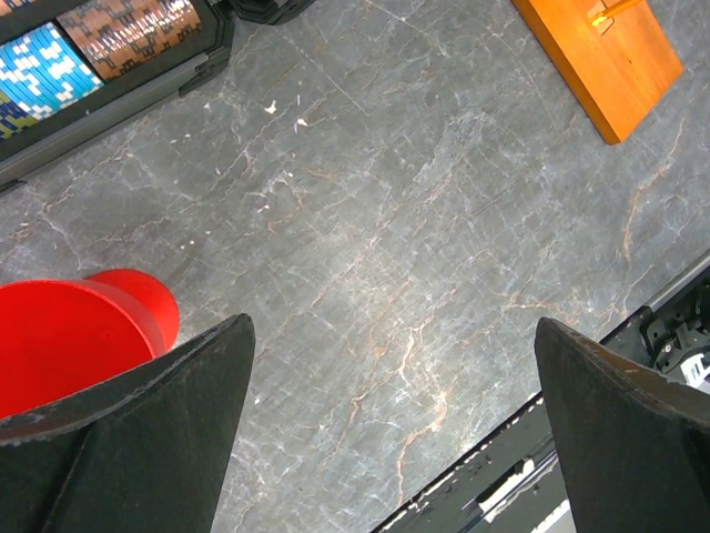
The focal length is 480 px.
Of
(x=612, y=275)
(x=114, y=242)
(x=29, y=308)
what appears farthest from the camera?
(x=612, y=275)

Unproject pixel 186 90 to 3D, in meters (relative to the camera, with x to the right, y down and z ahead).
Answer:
(-0.117, -0.124, 0.349)

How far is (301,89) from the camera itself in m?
0.382

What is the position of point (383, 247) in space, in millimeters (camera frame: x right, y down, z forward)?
(25, -17, 409)

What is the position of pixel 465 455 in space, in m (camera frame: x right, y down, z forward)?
(0.105, 0.180, 0.447)

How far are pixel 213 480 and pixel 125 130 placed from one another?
29.9 centimetres

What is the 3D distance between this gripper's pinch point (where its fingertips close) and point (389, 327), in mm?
269

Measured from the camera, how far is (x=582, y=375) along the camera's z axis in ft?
0.343

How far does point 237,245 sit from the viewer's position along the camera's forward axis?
0.376m

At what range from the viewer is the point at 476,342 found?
0.440m

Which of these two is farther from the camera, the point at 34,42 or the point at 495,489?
the point at 495,489

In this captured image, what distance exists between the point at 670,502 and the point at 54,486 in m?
0.090

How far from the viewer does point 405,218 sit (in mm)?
413

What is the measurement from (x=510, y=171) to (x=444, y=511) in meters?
0.325

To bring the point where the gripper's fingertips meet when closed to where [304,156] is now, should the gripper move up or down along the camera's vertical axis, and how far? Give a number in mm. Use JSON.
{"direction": "up", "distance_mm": 106}

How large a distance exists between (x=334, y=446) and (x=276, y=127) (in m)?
0.265

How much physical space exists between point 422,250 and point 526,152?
143 millimetres

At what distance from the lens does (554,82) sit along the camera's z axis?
1.473 ft

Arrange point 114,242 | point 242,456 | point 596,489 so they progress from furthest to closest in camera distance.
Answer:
1. point 242,456
2. point 114,242
3. point 596,489

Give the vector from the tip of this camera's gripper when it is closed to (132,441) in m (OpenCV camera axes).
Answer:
(-0.050, 0.010, -0.064)

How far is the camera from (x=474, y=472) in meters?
0.448

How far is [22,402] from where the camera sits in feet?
0.696

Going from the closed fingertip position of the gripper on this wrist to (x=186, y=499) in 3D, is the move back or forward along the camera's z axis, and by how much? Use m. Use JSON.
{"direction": "back", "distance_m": 0.044}

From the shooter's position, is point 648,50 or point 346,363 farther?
point 648,50

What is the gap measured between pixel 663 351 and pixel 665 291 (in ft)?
0.221

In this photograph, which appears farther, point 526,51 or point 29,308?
point 526,51

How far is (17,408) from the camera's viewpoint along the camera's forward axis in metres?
0.212
